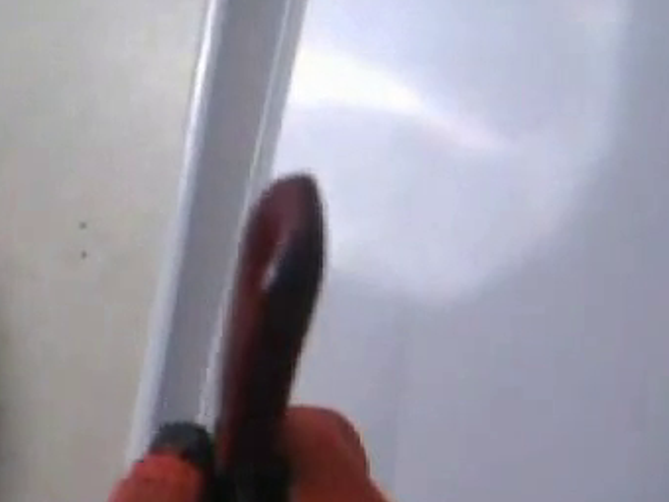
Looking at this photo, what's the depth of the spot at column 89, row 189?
Close to 25.1 cm.
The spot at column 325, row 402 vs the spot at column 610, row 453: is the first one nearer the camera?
No
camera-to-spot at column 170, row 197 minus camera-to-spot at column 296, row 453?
The spot at column 170, row 197 sits 12.6 cm further back.
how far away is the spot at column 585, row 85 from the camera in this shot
Depth: 15.9 cm.
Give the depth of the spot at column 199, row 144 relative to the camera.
Depth: 20.9 cm.
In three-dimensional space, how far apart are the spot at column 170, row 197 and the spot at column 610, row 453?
I'd say 11.6 cm.
